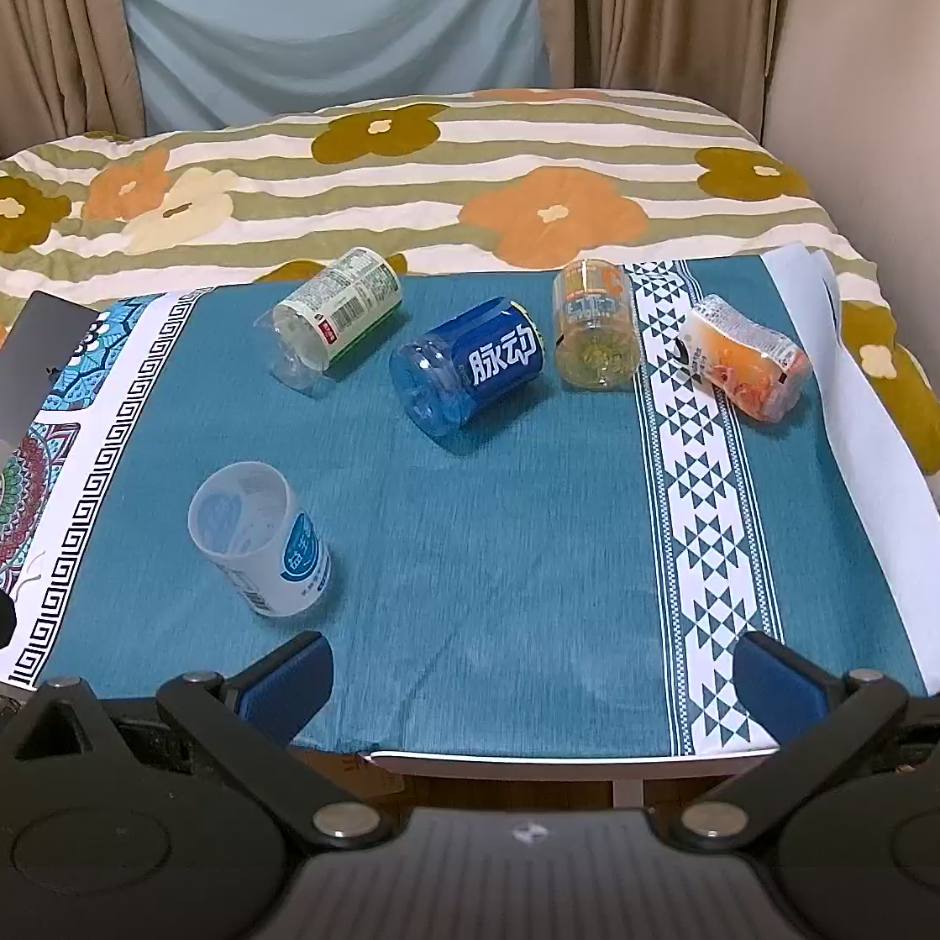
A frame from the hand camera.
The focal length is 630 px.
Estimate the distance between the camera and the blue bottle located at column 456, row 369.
14.6 inches
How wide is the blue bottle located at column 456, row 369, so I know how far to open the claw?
2.3 inches
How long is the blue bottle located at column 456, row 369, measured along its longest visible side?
3.9 inches
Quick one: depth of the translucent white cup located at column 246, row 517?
12.6 inches
